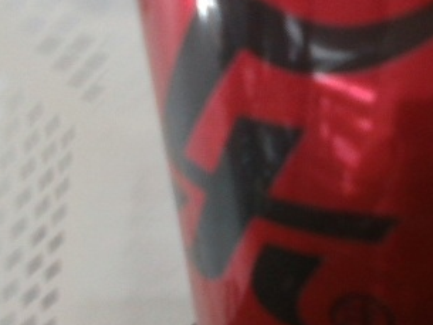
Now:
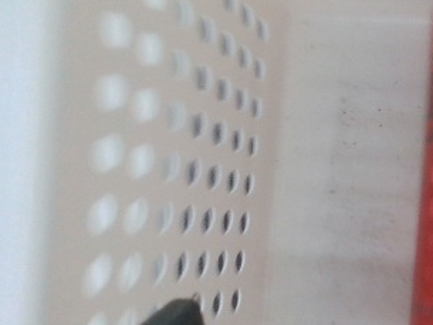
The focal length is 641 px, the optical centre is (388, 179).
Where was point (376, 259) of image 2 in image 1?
[161, 298]
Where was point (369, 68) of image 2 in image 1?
[153, 159]
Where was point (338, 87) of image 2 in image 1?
[130, 174]
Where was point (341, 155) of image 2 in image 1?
[132, 223]
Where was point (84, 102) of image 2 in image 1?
out of view
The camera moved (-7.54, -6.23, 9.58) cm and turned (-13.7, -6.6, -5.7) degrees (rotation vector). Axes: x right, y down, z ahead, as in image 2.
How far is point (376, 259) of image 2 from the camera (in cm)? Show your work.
Same point in image 1: (161, 298)
Lens distortion: small
With the camera's turn undone = (161, 298) rotated by (13.7, 6.6, 5.7) degrees = (241, 124)
Shift in x = 241 - 376 = -135 px
Pixels from centre = 241 - 388 = -147 px
Depth = (focal length × move right - pixels from centre × move ahead) / shift = (641 × (-7.54) - (-147) × 9.58) / (-135) = (-4833.14 - (-1408.26)) / (-135) = -3424.88 / (-135) = 25.4 cm
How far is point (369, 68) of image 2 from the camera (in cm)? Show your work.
Same point in image 1: (153, 159)
Lens distortion: small
With the camera's turn undone = (153, 159) rotated by (13.7, 6.6, 5.7) degrees = (237, -15)
Shift in x = 237 - 369 = -132 px
Pixels from centre = 237 - 388 = -151 px
Depth = (focal length × move right - pixels from centre × move ahead) / shift = (641 × (-7.54) - (-151) × 9.58) / (-132) = (-4833.14 - (-1446.58)) / (-132) = -3386.56 / (-132) = 25.7 cm
